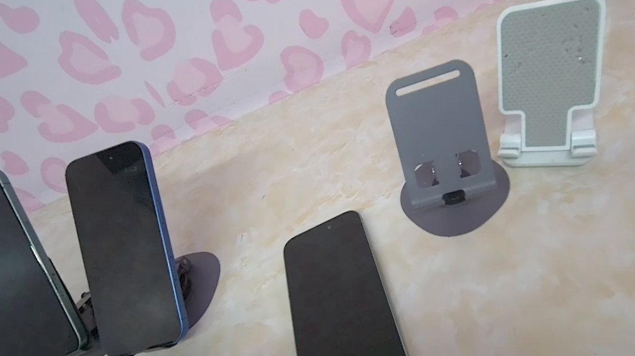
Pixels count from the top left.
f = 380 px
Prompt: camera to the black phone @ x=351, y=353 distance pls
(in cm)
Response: 24.5 centimetres.

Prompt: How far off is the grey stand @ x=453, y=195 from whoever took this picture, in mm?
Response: 270 millimetres.

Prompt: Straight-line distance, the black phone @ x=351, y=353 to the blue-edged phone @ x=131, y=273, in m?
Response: 0.177 metres.

